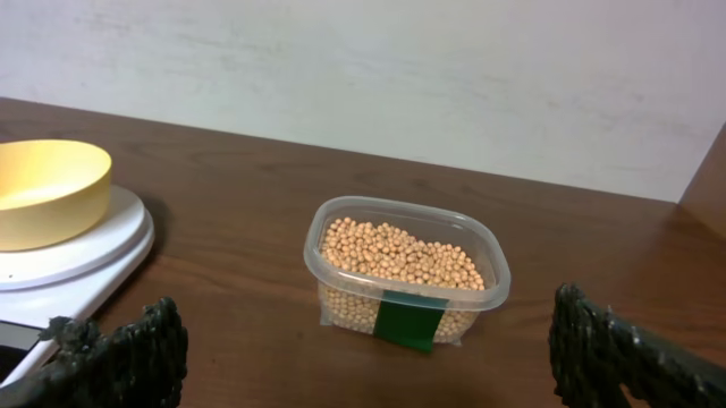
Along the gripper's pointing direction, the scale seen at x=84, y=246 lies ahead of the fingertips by 0.174 m.
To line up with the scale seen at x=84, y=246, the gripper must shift left.
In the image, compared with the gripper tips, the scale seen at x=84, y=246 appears higher.
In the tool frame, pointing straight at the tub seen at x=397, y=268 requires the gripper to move down.
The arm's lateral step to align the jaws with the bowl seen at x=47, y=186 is 0.285 m left.
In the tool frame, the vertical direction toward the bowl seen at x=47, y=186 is down.
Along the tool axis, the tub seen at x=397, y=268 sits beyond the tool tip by 0.175 m.
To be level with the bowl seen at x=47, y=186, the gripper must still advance 0.233 m.
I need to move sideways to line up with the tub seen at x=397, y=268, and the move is 0.029 m right.
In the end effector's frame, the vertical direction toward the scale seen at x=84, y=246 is down.
